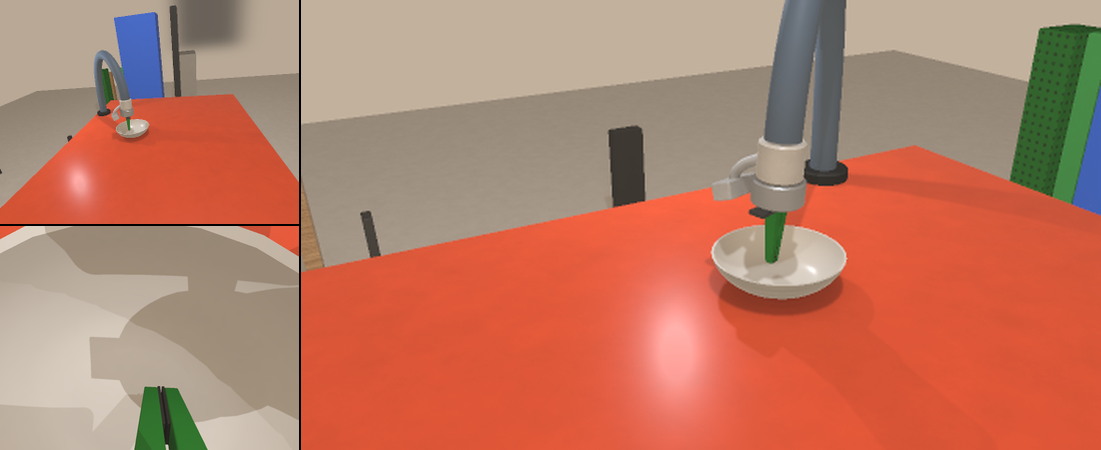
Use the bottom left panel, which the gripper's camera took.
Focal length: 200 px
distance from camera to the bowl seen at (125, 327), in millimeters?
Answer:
Around 98 mm.
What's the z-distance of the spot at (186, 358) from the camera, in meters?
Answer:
Around 0.103 m.
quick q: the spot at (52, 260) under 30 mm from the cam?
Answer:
No.
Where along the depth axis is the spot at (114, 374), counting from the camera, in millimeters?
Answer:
Estimated at 106 mm.
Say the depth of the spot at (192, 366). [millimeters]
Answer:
104 mm.
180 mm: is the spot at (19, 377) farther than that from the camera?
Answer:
No.
